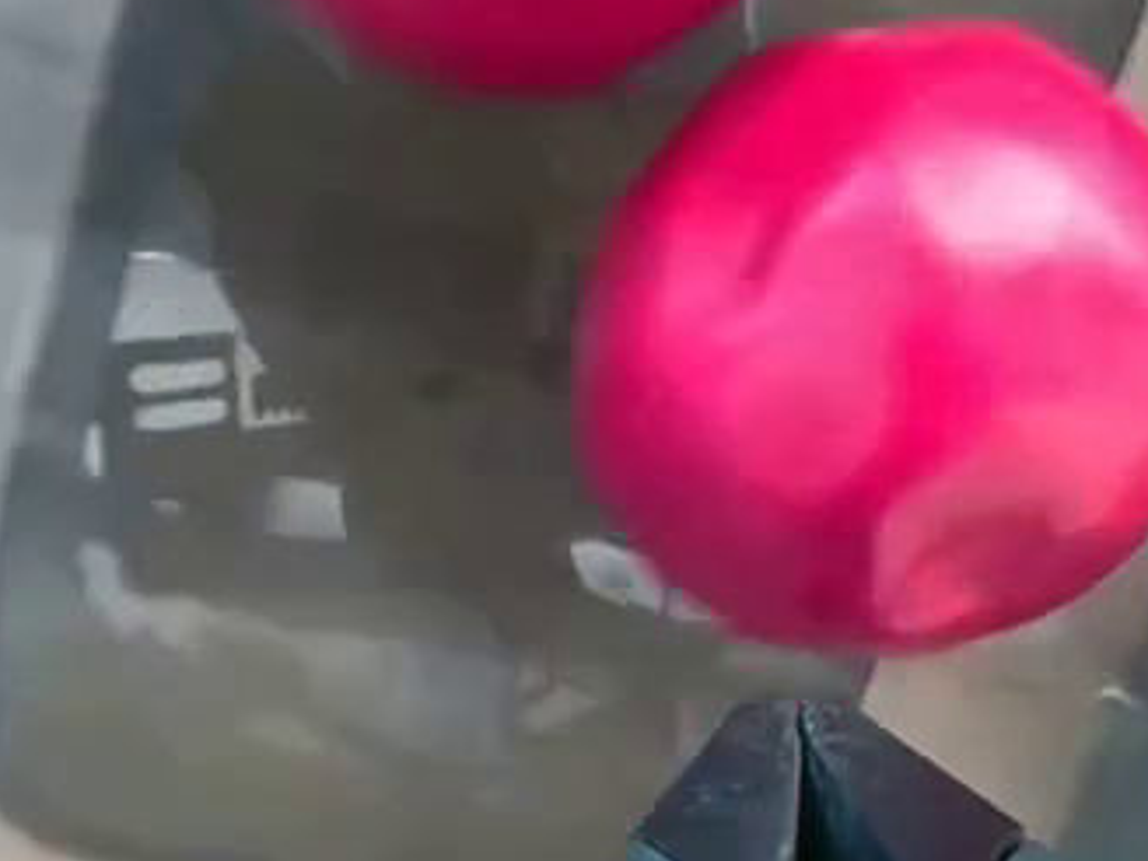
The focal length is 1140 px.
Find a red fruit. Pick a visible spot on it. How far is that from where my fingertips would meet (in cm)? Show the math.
Where the fingertips would meet: at (814, 743), depth ≈ 10.9 cm
Red fruit: at (897, 369), depth ≈ 10.2 cm
Forward = object depth - fingertip depth = 10.2 - 10.9 = -0.7 cm
Right of the fingertips ≈ 0.7 cm
Down from the fingertips ≈ -3.5 cm
Total distance = sqrt(forward^2 + right^2 + down^2) = sqrt((-0.7)^2 + 0.7^2 + (-3.5)^2) = 3.6 cm
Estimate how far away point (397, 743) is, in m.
0.164
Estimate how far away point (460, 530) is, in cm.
15.7
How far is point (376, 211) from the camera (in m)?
0.143
